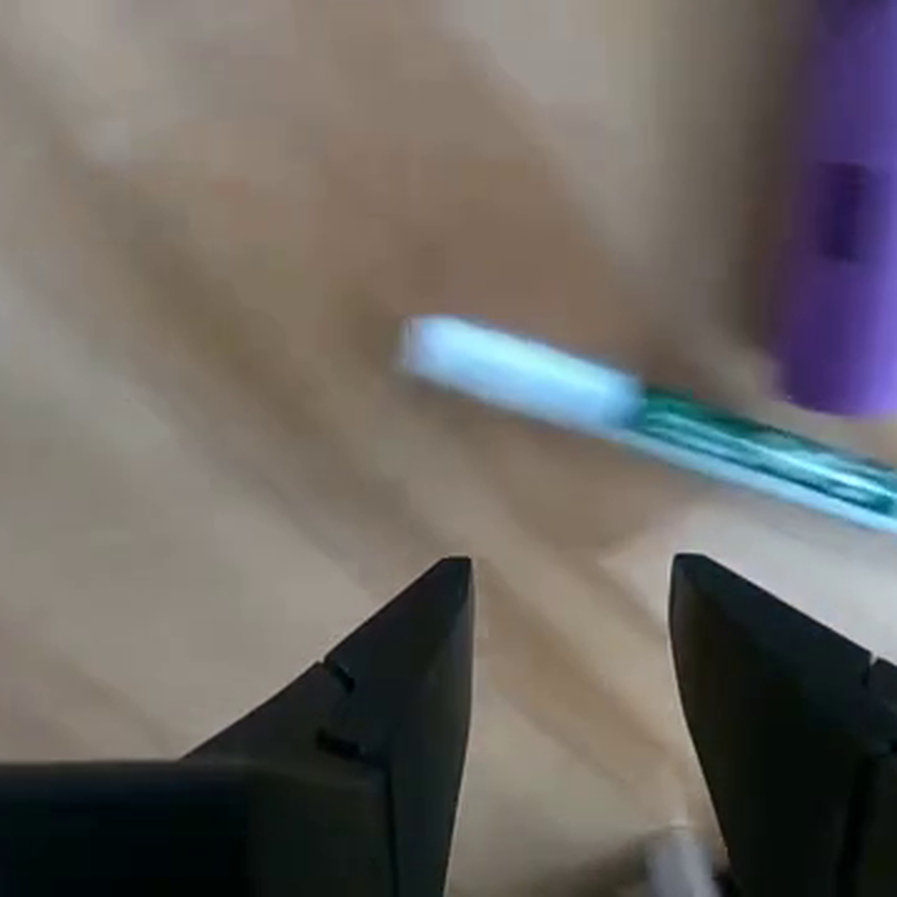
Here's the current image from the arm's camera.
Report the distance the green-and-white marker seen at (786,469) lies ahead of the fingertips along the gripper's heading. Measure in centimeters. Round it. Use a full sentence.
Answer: The approach depth from the fingertips to the green-and-white marker seen at (786,469) is about 2 cm.
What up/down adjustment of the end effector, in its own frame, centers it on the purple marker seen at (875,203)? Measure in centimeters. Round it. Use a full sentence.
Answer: The up/down move of the end effector in its own frame that lines it up with the purple marker seen at (875,203) is 5 cm up.
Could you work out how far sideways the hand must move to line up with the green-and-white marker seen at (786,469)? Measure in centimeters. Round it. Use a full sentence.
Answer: The lateral shift required before the jaws line up with the green-and-white marker seen at (786,469) is 3 cm right.
